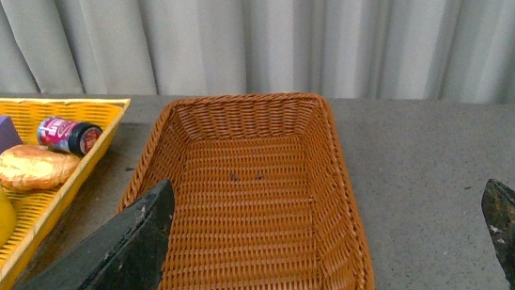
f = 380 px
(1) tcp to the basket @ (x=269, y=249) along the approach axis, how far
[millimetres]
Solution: 189 millimetres
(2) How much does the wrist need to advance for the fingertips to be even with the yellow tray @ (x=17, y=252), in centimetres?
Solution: 15.5 centimetres
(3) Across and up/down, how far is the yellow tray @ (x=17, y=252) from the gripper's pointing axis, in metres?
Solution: left 0.265 metres; down 0.226 metres
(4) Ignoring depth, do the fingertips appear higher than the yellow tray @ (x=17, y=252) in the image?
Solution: yes
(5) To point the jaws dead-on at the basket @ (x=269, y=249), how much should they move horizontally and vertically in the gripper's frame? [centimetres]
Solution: left 3.1 centimetres; down 26.2 centimetres
